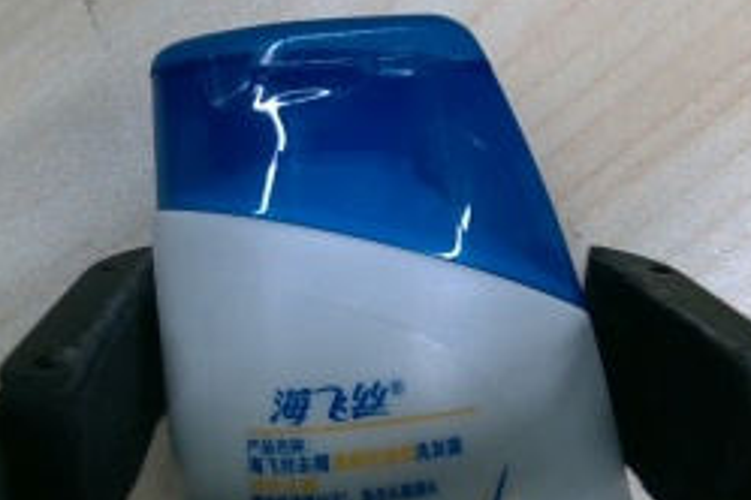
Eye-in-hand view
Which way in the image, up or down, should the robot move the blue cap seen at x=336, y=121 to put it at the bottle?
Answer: down
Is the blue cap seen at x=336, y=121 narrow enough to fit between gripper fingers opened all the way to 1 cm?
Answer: No.
